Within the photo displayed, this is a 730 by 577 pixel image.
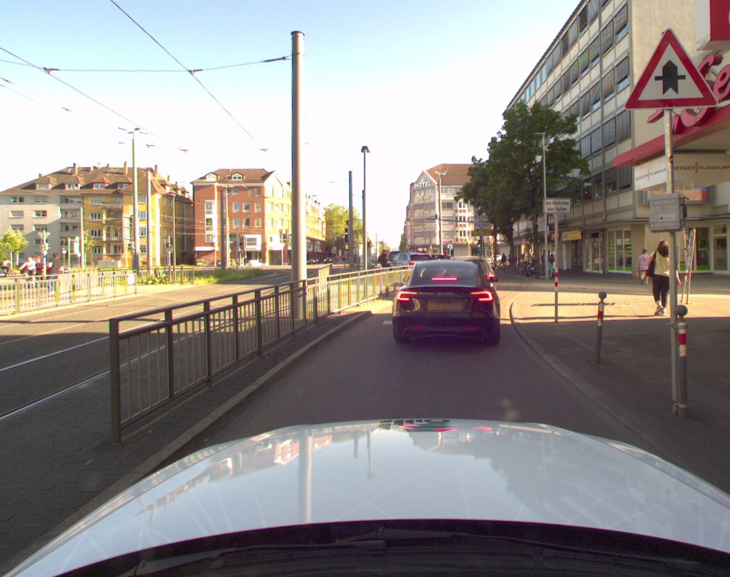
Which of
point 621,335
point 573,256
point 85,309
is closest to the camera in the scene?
point 621,335

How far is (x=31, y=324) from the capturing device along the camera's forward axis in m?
10.8

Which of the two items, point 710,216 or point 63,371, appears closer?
point 63,371

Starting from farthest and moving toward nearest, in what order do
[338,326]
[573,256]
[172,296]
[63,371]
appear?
1. [573,256]
2. [172,296]
3. [338,326]
4. [63,371]

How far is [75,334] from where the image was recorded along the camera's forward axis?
357 inches

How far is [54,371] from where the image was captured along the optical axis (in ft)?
20.0

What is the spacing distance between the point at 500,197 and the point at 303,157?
19649 mm

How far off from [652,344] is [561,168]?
22097 millimetres

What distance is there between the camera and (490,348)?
7.05 metres

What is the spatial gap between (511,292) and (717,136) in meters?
10.2

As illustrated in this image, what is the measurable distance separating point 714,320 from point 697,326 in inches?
37.3

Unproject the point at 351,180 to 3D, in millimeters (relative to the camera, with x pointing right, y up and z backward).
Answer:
(-658, 6431, -25986)

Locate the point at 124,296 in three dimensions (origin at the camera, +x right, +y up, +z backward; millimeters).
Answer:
(-8876, -226, -17499)

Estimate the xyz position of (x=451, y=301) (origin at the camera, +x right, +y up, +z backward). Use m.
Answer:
(1.41, -0.20, -6.91)

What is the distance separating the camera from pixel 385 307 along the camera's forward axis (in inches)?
494

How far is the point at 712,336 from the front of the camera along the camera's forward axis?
692cm

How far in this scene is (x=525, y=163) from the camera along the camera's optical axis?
26.8 m

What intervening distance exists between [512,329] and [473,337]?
124 cm

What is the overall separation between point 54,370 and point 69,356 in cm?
98

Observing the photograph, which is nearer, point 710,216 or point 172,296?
point 172,296

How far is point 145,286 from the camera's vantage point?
886 inches

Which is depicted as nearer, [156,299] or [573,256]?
[156,299]

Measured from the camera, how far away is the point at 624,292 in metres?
15.8
